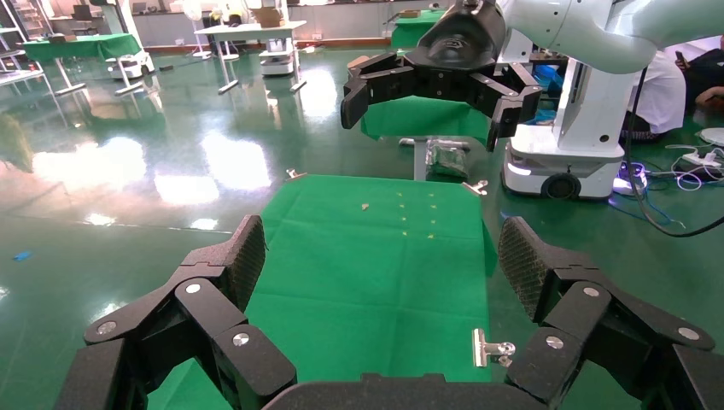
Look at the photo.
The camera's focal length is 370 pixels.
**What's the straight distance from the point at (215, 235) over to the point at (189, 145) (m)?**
About 1.426 m, straight-line.

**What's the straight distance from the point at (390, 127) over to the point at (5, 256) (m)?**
About 2.117 m, straight-line.

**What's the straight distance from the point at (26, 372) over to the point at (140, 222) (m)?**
About 0.993 m, straight-line.

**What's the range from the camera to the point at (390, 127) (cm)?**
It's about 164.3 cm away.

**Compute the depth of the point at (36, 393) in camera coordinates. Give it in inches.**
51.8 in or so.

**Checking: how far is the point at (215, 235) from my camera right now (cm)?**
I'd say 212.5 cm.

